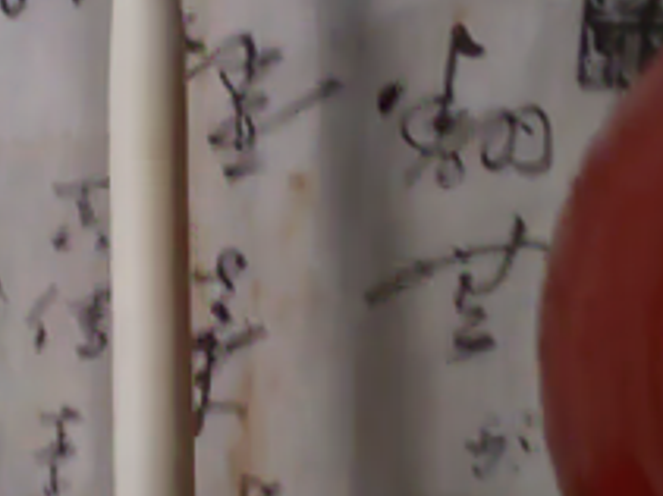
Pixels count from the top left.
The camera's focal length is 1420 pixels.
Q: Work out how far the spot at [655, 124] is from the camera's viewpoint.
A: 25.5 centimeters.
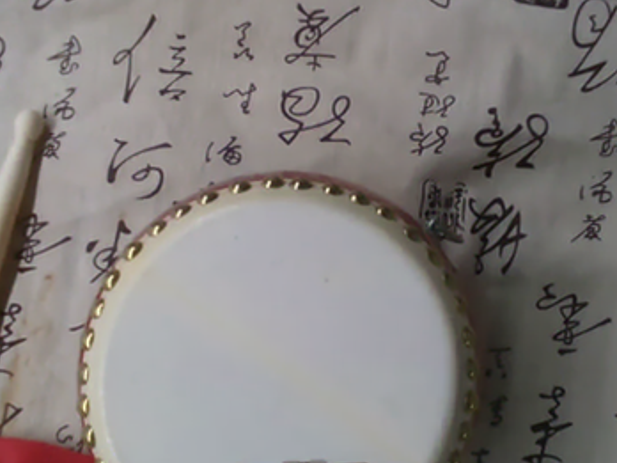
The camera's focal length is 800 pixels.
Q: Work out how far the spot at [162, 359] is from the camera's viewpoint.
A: 31.9 centimeters.
